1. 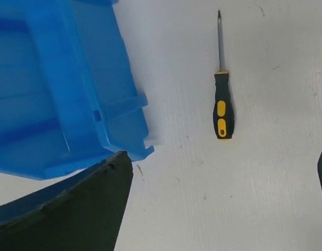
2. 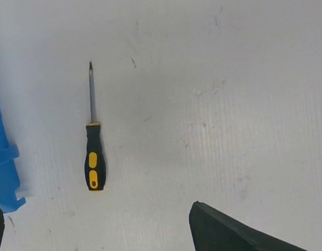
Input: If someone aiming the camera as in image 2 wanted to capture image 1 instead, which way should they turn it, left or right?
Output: left
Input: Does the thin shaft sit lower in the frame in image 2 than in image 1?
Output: yes
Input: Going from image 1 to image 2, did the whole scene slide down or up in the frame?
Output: down
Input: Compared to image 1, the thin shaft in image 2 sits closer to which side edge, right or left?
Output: left
